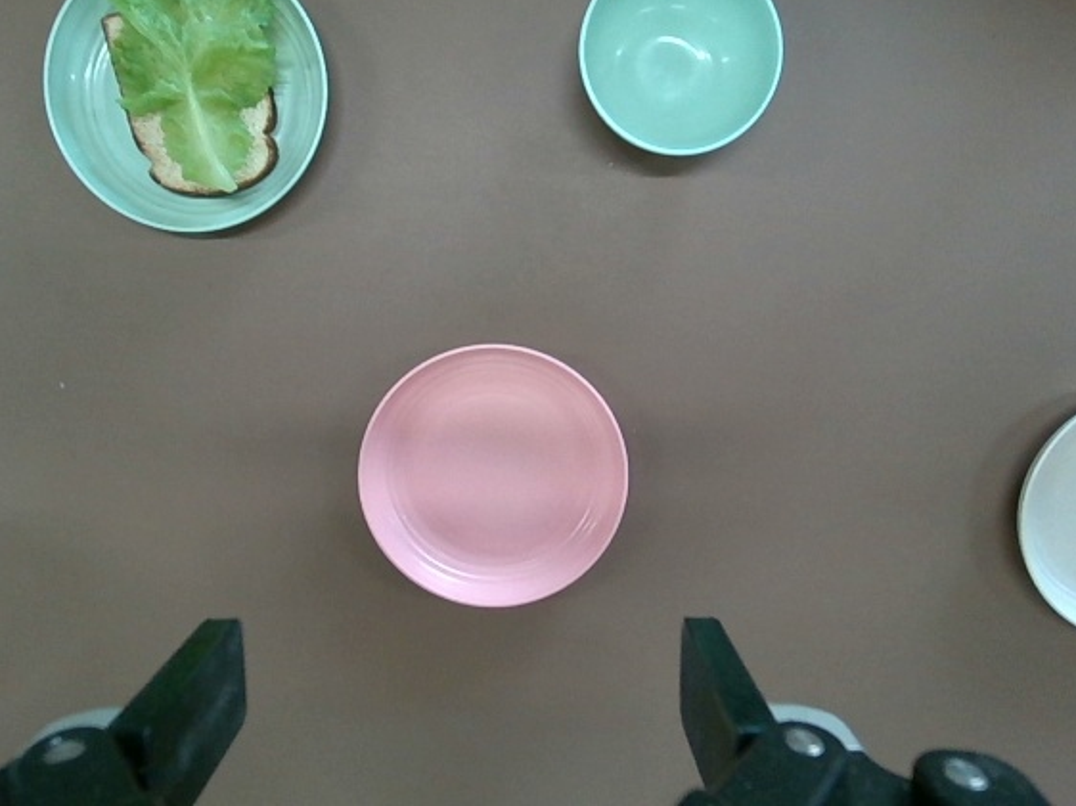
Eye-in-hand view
### Could you tell me the width of the pink plate seen at (494,466), in millimeters?
197 mm

### How far is the pink plate seen at (494,466) from me, looking through this camera, in millimeters?
564 mm

